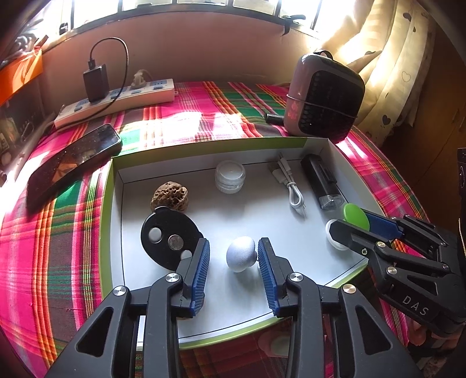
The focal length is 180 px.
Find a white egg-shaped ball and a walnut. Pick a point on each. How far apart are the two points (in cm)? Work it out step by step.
White egg-shaped ball: pixel (241, 255), depth ≈ 10.8 cm
Walnut: pixel (169, 196), depth ≈ 12.1 cm
Offset across the image ≈ 6.2 cm
Depth offset = 12.1 - 10.8 = 1.3 cm
Straight-line distance = sqrt(offset across the image^2 + depth offset^2) = sqrt(6.2^2 + 1.3^2) = 6.3 cm
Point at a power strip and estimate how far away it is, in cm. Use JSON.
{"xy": [116, 101], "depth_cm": 22.8}
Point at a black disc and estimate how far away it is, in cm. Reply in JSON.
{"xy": [169, 235], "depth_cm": 10.6}
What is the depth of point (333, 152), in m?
0.188
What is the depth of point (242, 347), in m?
0.090
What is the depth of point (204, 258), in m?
0.099
